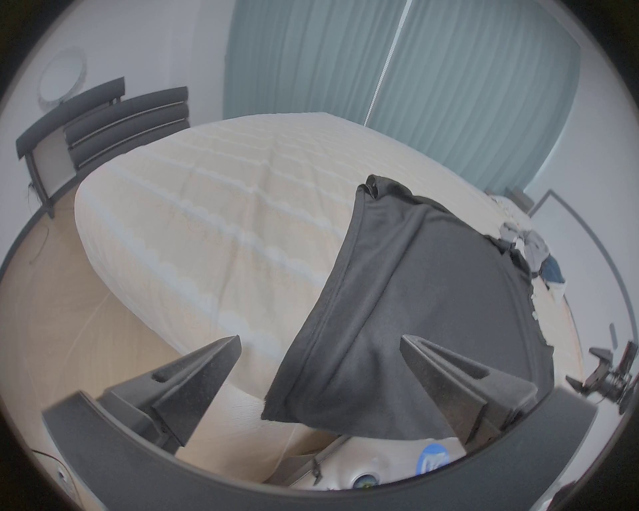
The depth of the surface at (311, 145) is 407 millimetres.
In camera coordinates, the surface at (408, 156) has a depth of 706 millimetres.
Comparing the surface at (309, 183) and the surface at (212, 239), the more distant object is the surface at (309, 183).
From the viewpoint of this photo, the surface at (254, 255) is 162 millimetres away.
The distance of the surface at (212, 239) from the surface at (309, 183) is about 180 millimetres.
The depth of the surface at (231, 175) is 238 millimetres.
